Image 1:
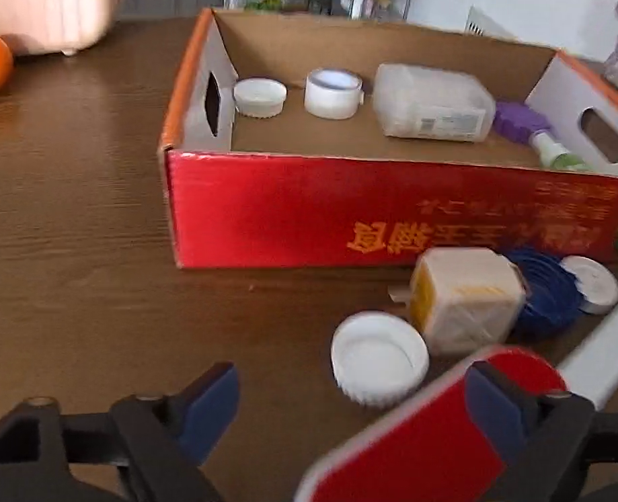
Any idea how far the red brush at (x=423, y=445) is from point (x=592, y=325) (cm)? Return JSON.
{"result_cm": 14.6}
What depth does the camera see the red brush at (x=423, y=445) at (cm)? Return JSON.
{"result_cm": 16.1}
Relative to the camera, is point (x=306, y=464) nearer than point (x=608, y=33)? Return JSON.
{"result": true}
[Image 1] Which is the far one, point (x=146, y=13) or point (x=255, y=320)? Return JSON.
{"result": "point (x=146, y=13)"}
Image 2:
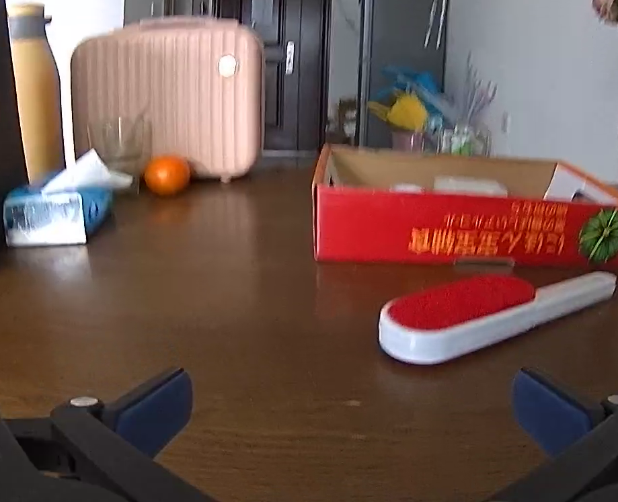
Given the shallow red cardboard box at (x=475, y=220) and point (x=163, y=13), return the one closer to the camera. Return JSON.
{"result": "shallow red cardboard box at (x=475, y=220)"}
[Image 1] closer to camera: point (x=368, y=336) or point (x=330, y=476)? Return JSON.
{"result": "point (x=330, y=476)"}
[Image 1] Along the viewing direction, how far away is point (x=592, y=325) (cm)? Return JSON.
{"result_cm": 24.4}
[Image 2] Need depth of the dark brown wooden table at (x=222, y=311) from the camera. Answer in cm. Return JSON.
{"result_cm": 37.0}
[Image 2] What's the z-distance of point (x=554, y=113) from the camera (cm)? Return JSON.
{"result_cm": 152.7}
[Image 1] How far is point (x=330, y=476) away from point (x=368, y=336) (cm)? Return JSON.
{"result_cm": 7.4}
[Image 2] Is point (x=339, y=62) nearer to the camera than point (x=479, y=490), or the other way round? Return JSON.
{"result": "point (x=479, y=490)"}
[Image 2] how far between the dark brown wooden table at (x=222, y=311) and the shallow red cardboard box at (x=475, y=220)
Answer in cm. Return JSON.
{"result_cm": 23.4}
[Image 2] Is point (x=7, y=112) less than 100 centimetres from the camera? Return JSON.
{"result": true}
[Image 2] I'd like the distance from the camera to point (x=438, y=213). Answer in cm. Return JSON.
{"result_cm": 43.4}
